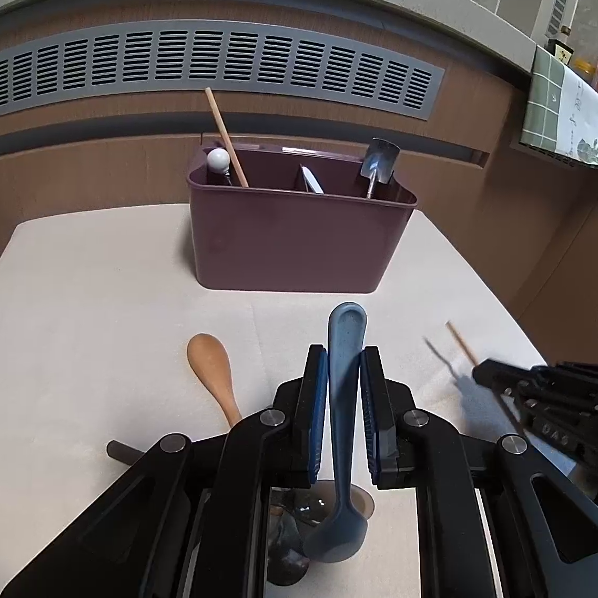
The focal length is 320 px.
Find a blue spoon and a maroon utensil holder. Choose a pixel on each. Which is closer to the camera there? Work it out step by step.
Blue spoon: at (344, 328), depth ≈ 13.6 cm
Maroon utensil holder: at (265, 235), depth ≈ 24.9 cm
Compare the depths: 13.6 < 24.9
Answer: blue spoon
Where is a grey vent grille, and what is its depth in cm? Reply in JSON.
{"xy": [186, 53], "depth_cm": 24.8}
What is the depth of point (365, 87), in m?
0.34
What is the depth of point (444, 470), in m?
0.06
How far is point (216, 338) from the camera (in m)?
0.24
